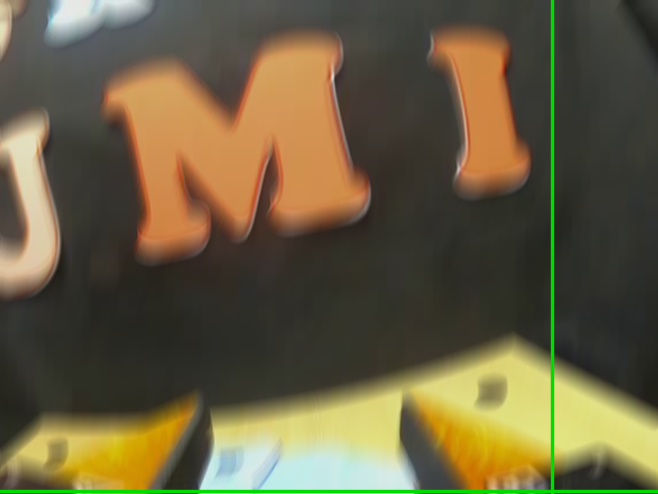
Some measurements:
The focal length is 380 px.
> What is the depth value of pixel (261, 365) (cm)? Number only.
59.6
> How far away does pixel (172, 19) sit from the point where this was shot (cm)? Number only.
42.5
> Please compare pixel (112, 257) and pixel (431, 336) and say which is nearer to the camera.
pixel (112, 257)
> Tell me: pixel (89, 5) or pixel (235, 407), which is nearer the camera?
pixel (89, 5)
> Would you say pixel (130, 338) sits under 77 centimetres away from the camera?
yep
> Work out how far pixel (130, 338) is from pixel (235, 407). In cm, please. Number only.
24.2
